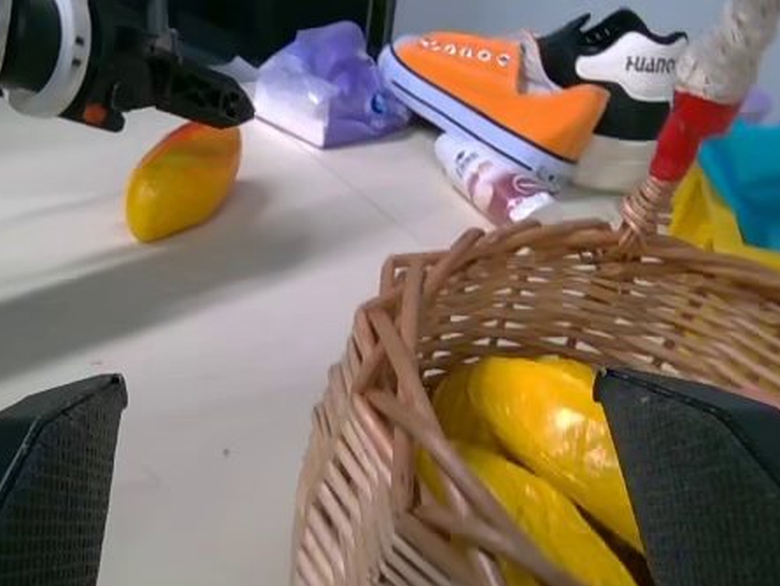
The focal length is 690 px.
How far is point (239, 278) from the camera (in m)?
0.402
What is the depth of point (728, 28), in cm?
20.1
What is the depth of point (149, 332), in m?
0.350
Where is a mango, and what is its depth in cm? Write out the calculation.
Position in the image: (179, 181)
Edges: (154, 145), (213, 213)
Span in the image = sqrt((213 - 154)^2 + (213 - 145)^2) = 90 px
Real span ≈ 5.6 cm
Depth = focal length * real span / span in the image = 690 * 5.6 / 90 = 42.9 cm
